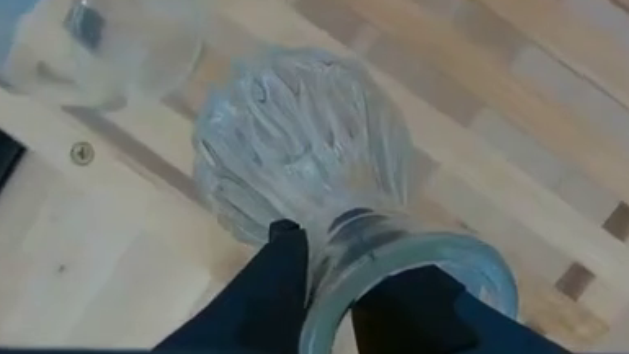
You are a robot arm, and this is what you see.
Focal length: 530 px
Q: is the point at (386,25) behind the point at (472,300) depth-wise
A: yes
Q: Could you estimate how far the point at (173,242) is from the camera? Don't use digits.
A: twenty centimetres
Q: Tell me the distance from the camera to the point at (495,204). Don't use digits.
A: nineteen centimetres
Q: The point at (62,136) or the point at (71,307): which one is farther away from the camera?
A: the point at (71,307)
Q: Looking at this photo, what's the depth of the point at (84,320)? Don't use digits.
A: thirty-eight centimetres
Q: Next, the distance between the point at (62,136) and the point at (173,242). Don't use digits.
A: six centimetres
